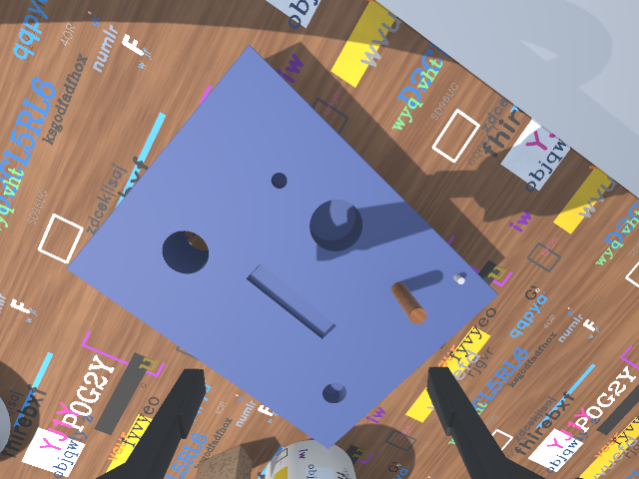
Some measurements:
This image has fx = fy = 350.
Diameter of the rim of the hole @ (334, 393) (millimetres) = 17 mm
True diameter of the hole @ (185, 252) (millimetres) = 27 mm
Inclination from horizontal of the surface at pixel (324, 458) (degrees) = 87 deg
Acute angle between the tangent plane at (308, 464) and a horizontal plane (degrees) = 87 deg
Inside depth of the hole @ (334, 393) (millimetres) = 10 mm
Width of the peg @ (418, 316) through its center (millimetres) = 10 mm
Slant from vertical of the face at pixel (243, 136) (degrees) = 90 deg
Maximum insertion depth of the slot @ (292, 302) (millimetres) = 5 mm
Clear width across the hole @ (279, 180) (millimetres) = 9 mm
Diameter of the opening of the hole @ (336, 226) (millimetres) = 32 mm
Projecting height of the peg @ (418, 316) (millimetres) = 36 mm
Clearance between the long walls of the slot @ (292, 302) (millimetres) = 13 mm
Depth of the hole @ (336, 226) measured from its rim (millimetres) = 24 mm
